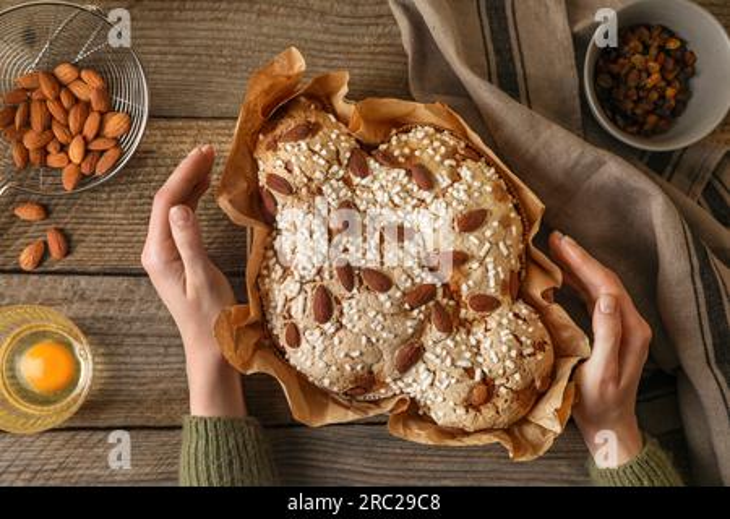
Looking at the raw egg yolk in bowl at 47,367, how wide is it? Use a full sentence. To grasp the raw egg yolk in bowl at 47,367, the gripper must open about 1.6 in.
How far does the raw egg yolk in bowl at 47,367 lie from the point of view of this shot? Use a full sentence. From the viewpoint of this photo, the raw egg yolk in bowl at 47,367 is 32.4 in away.
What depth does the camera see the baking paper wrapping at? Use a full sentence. The baking paper wrapping has a depth from the camera of 30.6 in.
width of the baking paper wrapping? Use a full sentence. The estimated width of the baking paper wrapping is 8.6 in.
